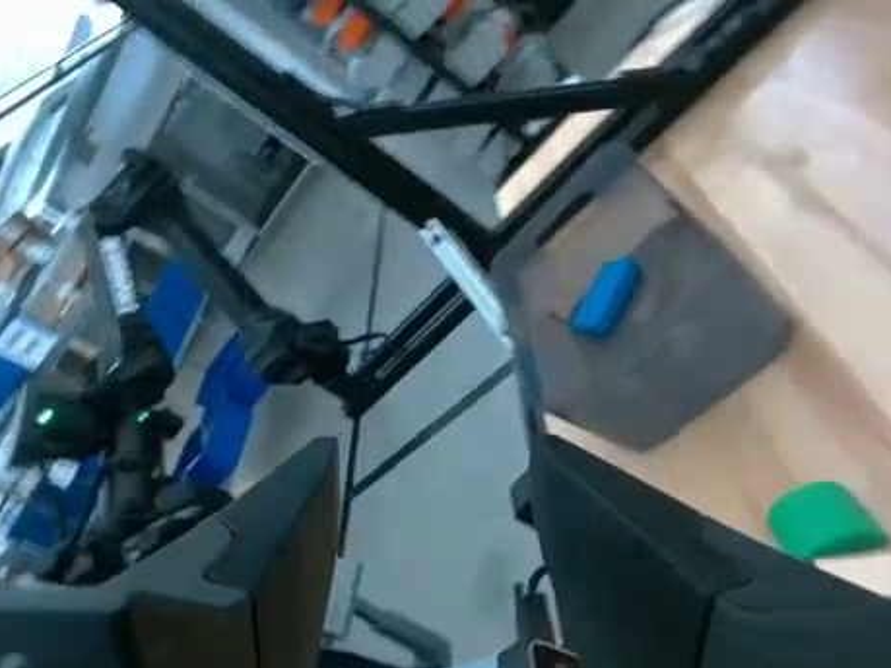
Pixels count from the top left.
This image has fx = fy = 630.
**Someone who gets it wrong says the blue block @ column 598, row 309 is on which side of the gripper in the camera view, left or right? Answer in JSON.**
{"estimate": "left"}

**First claim: the blue block @ column 598, row 309 is nearer the camera than the green block @ column 824, row 525. Second claim: the green block @ column 824, row 525 is nearer the camera than the blue block @ column 598, row 309. Which is true, the first claim or the second claim? Answer in JSON.**
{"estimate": "the second claim"}

**Of the left or right border of the picture, which does the blue block @ column 598, row 309 sit away from? Answer in JSON.**
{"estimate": "left"}

**If this photo were converted to a disparity image with closer points shown lighter, which would be lighter, the blue block @ column 598, row 309 or the green block @ column 824, row 525? Answer in JSON.**
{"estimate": "the green block"}

